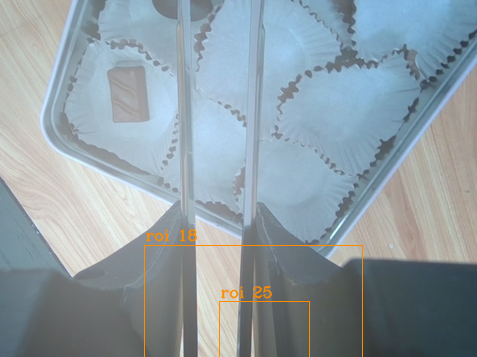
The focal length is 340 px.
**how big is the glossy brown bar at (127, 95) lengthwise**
Roughly 3.3 cm.

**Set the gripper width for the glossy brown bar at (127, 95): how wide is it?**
2.2 cm

